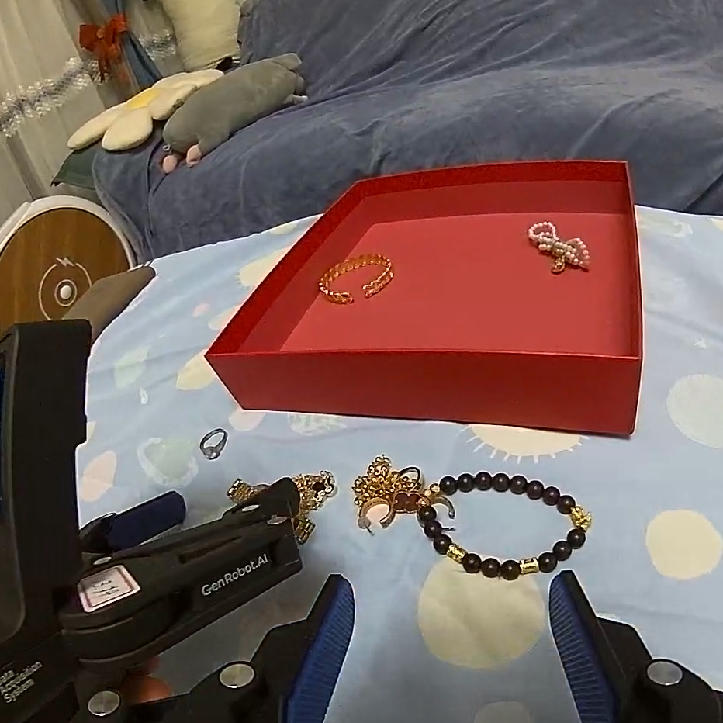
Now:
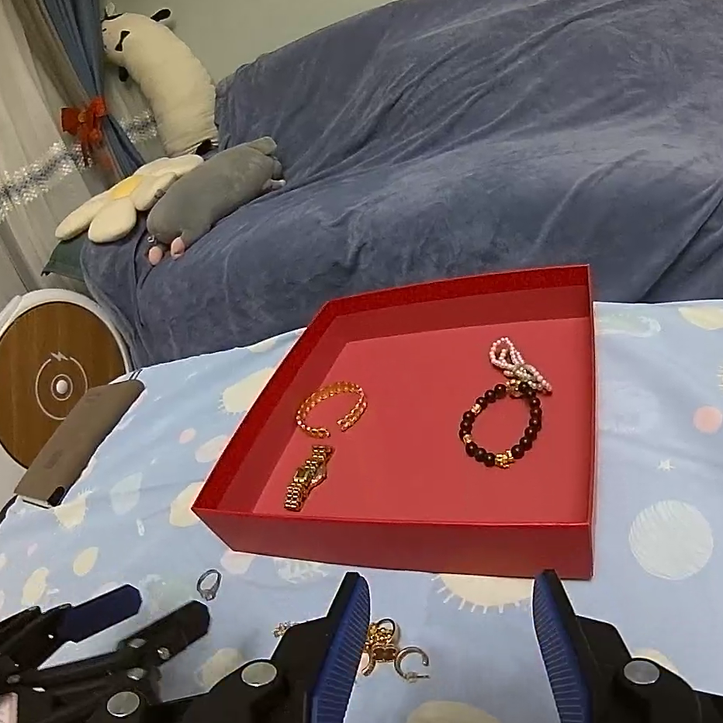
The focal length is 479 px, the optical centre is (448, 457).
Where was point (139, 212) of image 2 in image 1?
[155, 121]
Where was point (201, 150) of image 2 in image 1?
[222, 65]
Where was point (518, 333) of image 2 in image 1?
[556, 219]
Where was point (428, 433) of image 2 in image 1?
[458, 298]
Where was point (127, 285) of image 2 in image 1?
[139, 193]
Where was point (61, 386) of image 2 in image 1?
[65, 291]
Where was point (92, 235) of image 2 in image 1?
[106, 144]
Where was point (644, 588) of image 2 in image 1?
[683, 450]
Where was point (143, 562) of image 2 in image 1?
[144, 428]
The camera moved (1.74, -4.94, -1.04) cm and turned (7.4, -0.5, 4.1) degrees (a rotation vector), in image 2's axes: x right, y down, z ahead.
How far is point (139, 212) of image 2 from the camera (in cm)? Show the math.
In image 1: (155, 121)
Lens distortion: too large to triangulate
Estimated depth: about 100.4 cm
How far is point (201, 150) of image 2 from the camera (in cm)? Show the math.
In image 1: (222, 65)
Lens distortion: too large to triangulate
Estimated depth: about 134.6 cm
